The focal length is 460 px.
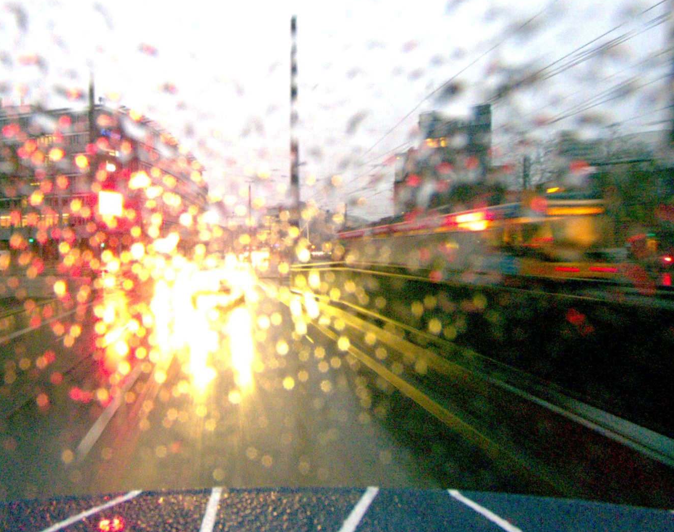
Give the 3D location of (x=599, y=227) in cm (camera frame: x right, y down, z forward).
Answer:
(773, -122, 1687)

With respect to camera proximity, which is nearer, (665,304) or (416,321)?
(416,321)

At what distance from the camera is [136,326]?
9947 mm

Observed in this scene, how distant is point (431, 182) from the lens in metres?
73.9

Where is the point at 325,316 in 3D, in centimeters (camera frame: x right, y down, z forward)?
(-36, 114, 1072)

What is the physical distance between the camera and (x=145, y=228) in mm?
72885

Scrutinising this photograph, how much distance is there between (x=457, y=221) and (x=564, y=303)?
5.92 metres

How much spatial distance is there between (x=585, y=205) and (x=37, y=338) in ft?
49.7

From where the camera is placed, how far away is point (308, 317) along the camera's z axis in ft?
35.4

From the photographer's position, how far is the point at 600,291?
48.2ft

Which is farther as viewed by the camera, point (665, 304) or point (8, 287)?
point (8, 287)

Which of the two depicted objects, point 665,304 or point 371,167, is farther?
point 371,167

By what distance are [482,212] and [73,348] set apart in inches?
589

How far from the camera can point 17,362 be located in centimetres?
644

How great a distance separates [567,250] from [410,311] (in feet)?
41.6

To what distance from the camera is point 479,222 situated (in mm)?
18492

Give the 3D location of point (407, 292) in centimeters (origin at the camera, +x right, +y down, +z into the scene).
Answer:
(85, 35, 661)

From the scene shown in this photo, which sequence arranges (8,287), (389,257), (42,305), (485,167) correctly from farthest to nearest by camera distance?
1. (485,167)
2. (8,287)
3. (42,305)
4. (389,257)

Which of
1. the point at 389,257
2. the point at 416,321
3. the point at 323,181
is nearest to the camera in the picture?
the point at 416,321

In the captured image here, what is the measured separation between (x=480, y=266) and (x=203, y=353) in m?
13.2

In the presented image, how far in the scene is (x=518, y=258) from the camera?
1643 cm

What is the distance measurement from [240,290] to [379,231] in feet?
50.2

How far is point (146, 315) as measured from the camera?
39.4 ft
